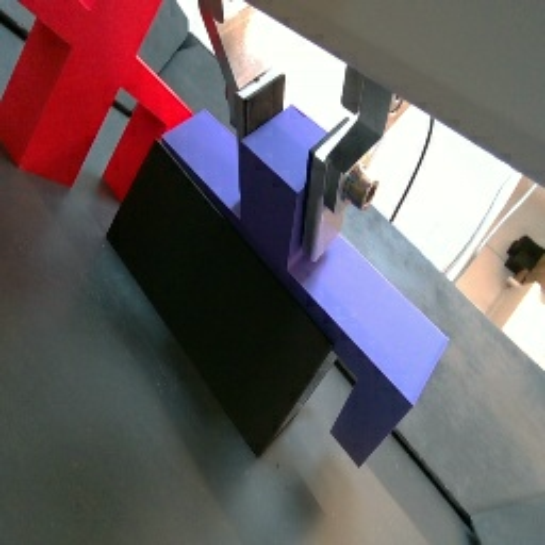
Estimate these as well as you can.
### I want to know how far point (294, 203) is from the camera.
Around 120 mm

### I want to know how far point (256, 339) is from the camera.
Around 147 mm

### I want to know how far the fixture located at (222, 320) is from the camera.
Around 153 mm

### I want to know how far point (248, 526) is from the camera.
Around 111 mm

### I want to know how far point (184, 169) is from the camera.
Around 172 mm

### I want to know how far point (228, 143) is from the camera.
Around 185 mm

